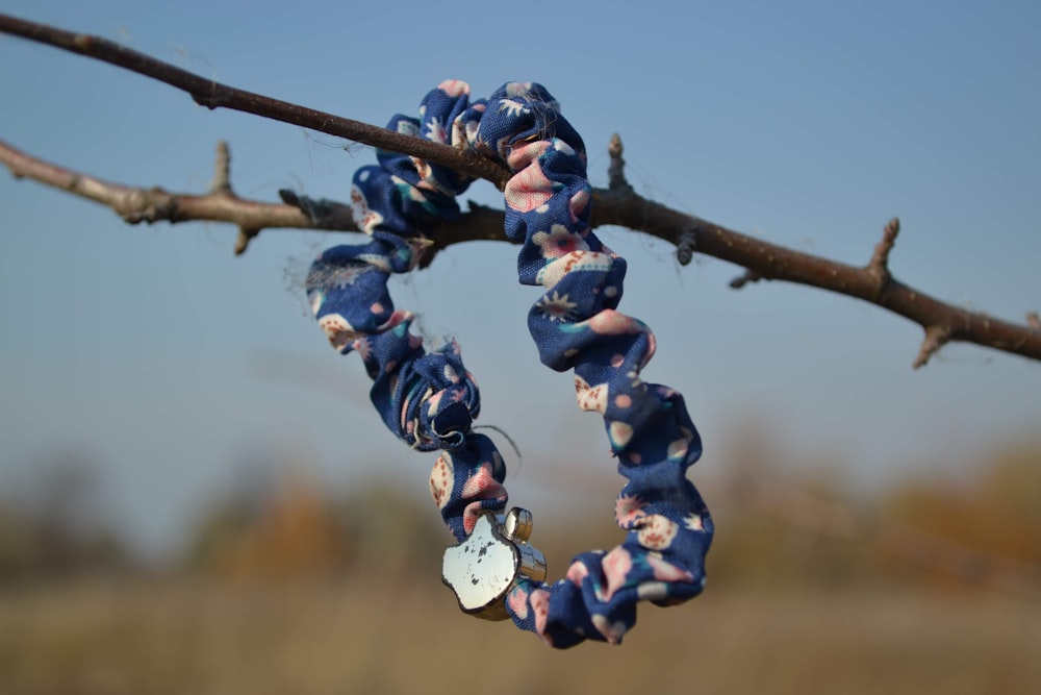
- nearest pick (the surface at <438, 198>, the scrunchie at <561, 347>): The scrunchie at <561, 347>
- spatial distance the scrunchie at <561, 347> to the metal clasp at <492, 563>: 3 centimetres
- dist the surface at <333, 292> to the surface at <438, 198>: 2 centimetres
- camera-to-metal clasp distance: 20 centimetres
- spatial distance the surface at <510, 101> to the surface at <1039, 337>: 13 centimetres
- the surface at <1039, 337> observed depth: 28 centimetres
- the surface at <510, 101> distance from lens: 20 centimetres
